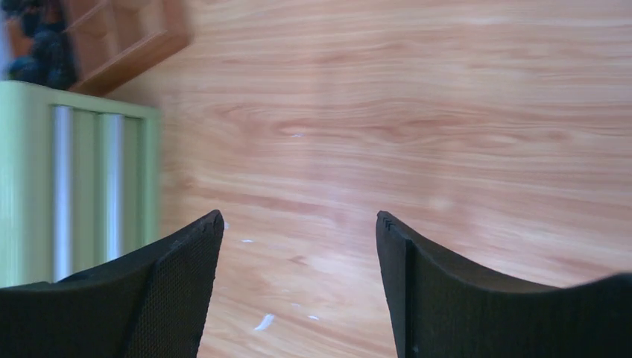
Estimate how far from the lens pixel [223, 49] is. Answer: From where the picture was taken, pixel [223, 49] is about 42.4 cm away.
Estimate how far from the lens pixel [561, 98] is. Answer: From where the picture was taken, pixel [561, 98] is about 28.0 cm away.
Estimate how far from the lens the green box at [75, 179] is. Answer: From where the picture was taken, the green box at [75, 179] is about 38.8 cm away.
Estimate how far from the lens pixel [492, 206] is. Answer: From where the picture was taken, pixel [492, 206] is about 30.4 cm away.
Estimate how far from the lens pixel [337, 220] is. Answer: From where the picture was taken, pixel [337, 220] is about 36.7 cm away.
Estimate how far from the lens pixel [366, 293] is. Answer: From where the picture was taken, pixel [366, 293] is about 35.6 cm away.
